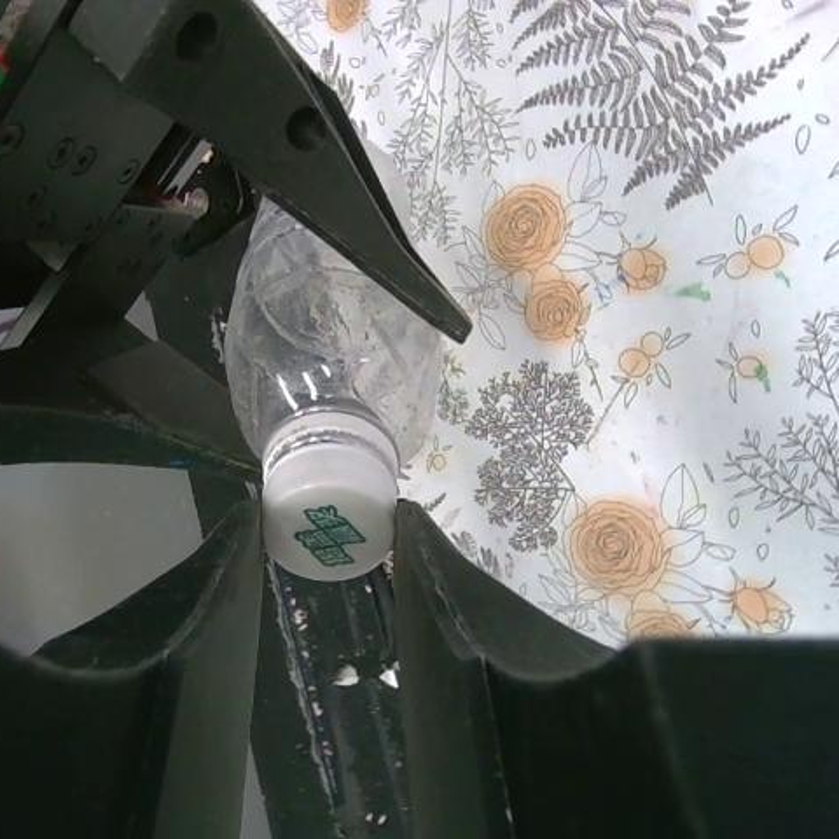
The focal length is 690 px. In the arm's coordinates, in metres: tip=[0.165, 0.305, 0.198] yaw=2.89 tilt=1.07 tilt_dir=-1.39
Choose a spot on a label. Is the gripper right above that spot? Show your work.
Label: pixel (331, 533)
Spot straight below the gripper: (594, 489)
Error right in the image ≈ 0.003 m
Error up in the image ≈ -0.003 m
Image right, in the arm's axes = (cos(yaw), sin(yaw)) = (cos(2.89), sin(2.89)) = (-0.969, 0.249)
Image up, in the arm's axes = (-sin(yaw), cos(yaw)) = (-0.249, -0.969)
Move = error right × image right + error up × image up = 0.003 × (-0.969, 0.249) + (-0.003) × (-0.249, -0.969) = (-0.002, 0.004) m
Goal = tip + move = (0.165, 0.305) + (-0.002, 0.004) = (0.163, 0.309) m
Distance to move = √((-0.002)² + 0.004²) = 0.004 m
Lined up (within 0.02 m)? 0.004 < 0.02, so yes
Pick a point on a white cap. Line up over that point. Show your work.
White cap: pixel (331, 464)
Spot straight below the gripper: (594, 489)
Error right in the image ≈ 0.004 m
Error up in the image ≈ 0.011 m
Image right, in the arm's axes = (cos(yaw), sin(yaw)) = (cos(2.89), sin(2.89)) = (-0.969, 0.249)
Image up, in the arm's axes = (-sin(yaw), cos(yaw)) = (-0.249, -0.969)
Move = error right × image right + error up × image up = 0.004 × (-0.969, 0.249) + 0.011 × (-0.249, -0.969) = (-0.007, -0.010) m
Goal = tip + move = (0.165, 0.305) + (-0.007, -0.010) = (0.158, 0.295) m
Distance to move = √((-0.007)² + (-0.010)²) = 0.012 m
Lined up before the move (within 0.02 m)? 0.012 < 0.02, so yes
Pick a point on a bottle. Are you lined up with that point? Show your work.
Bottle: pixel (331, 362)
Spot straight below the gripper: (594, 489)
Error right in the image ≈ -0.010 m
Error up in the image ≈ 0.036 m
Image right, in the arm's axes = (cos(yaw), sin(yaw)) = (cos(2.89), sin(2.89)) = (-0.969, 0.249)
Image up, in the arm's axes = (-sin(yaw), cos(yaw)) = (-0.249, -0.969)
Move = error right × image right + error up × image up = -0.010 × (-0.969, 0.249) + 0.036 × (-0.249, -0.969) = (0.001, -0.037) m
Goal = tip + move = (0.165, 0.305) + (0.001, -0.037) = (0.166, 0.268) m
Distance to move = √(0.001² + (-0.037)²) = 0.037 m
Lined up (within 0.02 m)? 0.037 ≥ 0.02, so no
